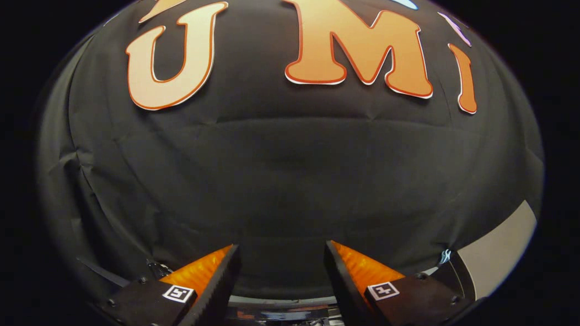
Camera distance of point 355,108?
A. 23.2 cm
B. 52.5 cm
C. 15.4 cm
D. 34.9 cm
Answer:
D
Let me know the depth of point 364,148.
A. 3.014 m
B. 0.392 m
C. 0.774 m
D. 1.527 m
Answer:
B
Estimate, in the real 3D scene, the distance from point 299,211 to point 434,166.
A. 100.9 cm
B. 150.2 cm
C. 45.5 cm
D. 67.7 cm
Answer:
C
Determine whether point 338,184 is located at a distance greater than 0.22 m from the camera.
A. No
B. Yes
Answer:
B
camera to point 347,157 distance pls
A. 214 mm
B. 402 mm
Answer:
B
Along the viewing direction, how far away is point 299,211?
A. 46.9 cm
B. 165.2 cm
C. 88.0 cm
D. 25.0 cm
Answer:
A
